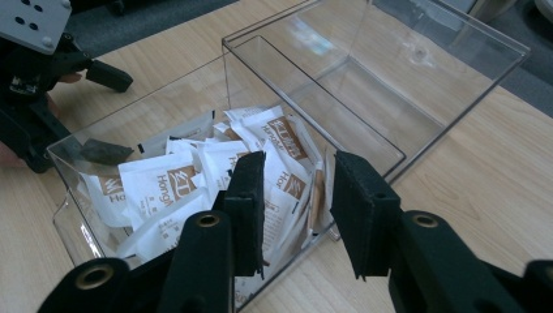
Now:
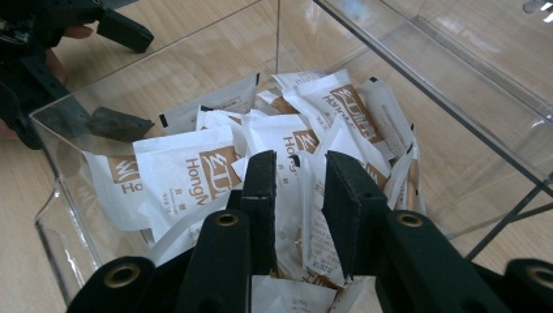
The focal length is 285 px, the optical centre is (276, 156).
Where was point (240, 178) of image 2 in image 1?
[197, 187]
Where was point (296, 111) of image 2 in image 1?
[240, 138]
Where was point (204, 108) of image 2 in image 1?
[172, 138]
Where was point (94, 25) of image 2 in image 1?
[83, 72]
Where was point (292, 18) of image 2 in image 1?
[235, 72]
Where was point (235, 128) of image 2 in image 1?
[194, 152]
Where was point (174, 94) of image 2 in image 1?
[148, 128]
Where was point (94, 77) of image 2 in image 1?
[82, 113]
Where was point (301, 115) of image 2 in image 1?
[244, 141]
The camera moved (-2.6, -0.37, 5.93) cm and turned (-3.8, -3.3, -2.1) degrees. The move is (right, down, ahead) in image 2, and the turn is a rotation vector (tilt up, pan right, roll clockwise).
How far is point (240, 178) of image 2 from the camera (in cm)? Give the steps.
In image 1: (197, 187)
Lens distortion: small
With the camera's turn undone = (197, 187) rotated by (3.8, 3.3, 2.1) degrees = (214, 165)
Disparity in x = 214 - 240 = -26 px
Pixels from centre = 214 - 276 = -62 px
Depth = (focal length · move right - pixels from centre · move ahead) / disparity = (285 · (-2.6) - (-62) · 5.93) / (-26) = (-741 - (-367.66)) / (-26) = -373.34 / (-26) = 14.4 cm
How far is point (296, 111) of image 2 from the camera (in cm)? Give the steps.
In image 1: (240, 138)
Lens distortion: small
With the camera's turn undone = (240, 138) rotated by (3.8, 3.3, 2.1) degrees = (257, 118)
Disparity in x = 257 - 296 = -39 px
Pixels from centre = 257 - 276 = -19 px
Depth = (focal length · move right - pixels from centre · move ahead) / disparity = (285 · (-2.6) - (-19) · 5.93) / (-39) = (-741 - (-112.67)) / (-39) = -628.33 / (-39) = 16.1 cm
